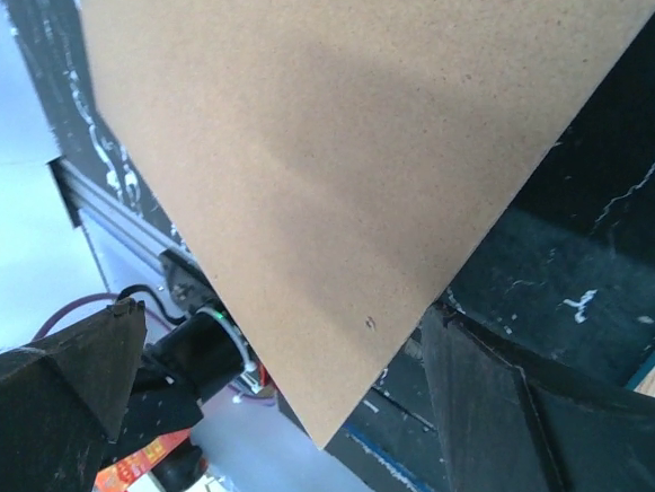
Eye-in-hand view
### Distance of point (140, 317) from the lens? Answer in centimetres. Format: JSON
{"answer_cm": 14.3}

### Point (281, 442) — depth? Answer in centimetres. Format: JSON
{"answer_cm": 48.3}

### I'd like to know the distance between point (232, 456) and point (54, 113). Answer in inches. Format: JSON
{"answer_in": 18.8}

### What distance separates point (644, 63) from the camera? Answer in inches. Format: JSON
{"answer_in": 5.1}

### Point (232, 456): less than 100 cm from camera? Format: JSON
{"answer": true}

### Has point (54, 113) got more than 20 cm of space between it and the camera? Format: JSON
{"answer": true}

